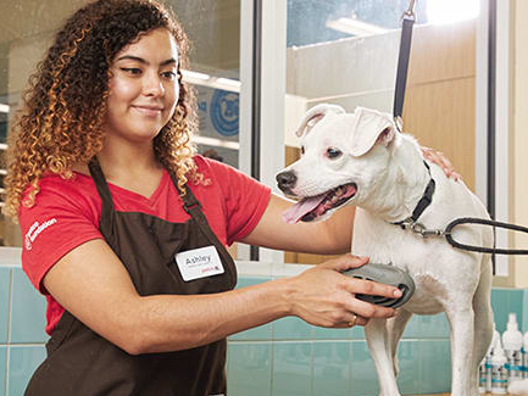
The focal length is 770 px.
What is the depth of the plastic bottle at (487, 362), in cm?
267.8
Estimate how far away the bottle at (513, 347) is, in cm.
269.5
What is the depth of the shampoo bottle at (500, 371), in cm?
263.1
